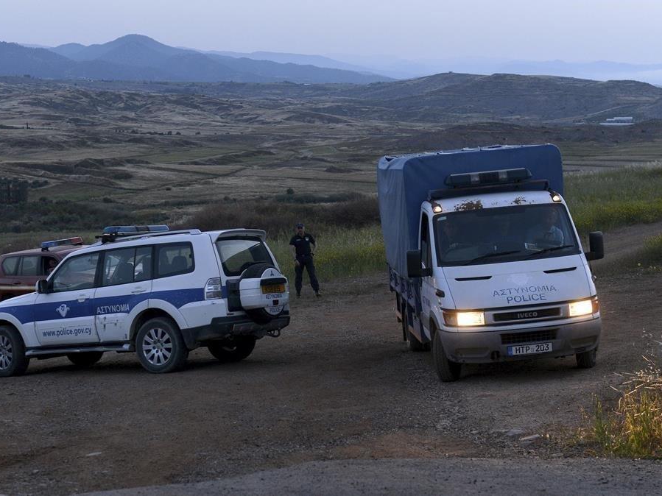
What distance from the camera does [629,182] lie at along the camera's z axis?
40434 millimetres

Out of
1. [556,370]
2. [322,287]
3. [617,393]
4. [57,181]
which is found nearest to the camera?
[617,393]

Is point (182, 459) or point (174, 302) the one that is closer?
point (182, 459)

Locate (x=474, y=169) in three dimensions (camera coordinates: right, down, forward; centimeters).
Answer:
(181, -99, 1250)

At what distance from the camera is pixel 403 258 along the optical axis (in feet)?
43.6

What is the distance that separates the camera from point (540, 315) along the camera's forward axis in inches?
432

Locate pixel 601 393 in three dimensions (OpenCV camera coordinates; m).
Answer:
(2.75, 1.48, 10.07)

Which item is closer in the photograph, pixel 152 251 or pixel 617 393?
pixel 617 393

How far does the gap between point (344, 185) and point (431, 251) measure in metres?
55.9

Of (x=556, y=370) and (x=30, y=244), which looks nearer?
(x=556, y=370)

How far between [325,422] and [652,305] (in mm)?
9068

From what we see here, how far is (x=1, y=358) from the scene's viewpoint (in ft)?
45.1

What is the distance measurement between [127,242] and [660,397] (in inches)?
291

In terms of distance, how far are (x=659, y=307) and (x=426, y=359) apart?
500 centimetres

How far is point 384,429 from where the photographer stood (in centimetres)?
921

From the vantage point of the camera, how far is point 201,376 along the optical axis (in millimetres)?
12606

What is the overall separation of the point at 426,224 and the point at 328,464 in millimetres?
5122

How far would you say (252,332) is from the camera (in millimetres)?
13074

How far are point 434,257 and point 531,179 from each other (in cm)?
184

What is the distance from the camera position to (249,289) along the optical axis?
12793 millimetres

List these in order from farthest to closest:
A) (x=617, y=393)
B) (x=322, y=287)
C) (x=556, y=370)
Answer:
(x=322, y=287) → (x=556, y=370) → (x=617, y=393)

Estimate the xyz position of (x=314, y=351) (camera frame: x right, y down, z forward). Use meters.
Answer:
(-0.25, 1.59, 15.19)

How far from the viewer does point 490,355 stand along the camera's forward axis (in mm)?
10976
